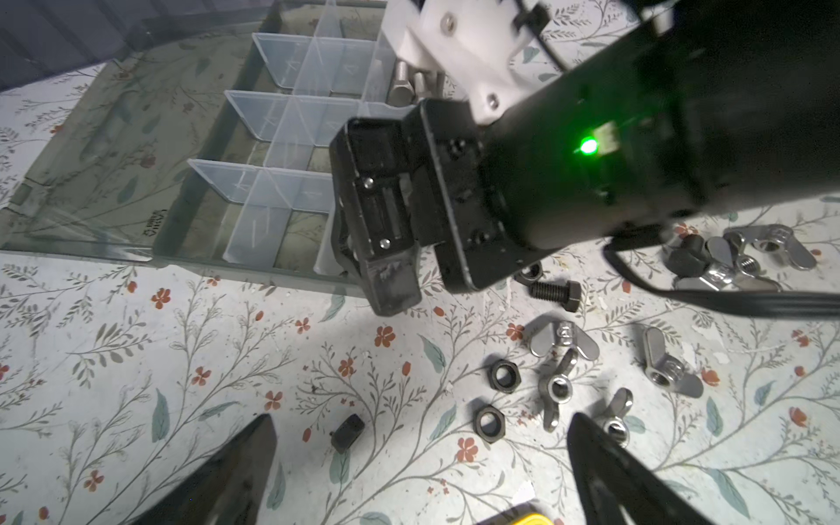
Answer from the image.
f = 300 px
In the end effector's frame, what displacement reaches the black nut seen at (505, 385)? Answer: right by 0.065 m / down by 0.087 m / forward by 0.096 m
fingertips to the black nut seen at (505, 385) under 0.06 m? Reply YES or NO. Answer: NO
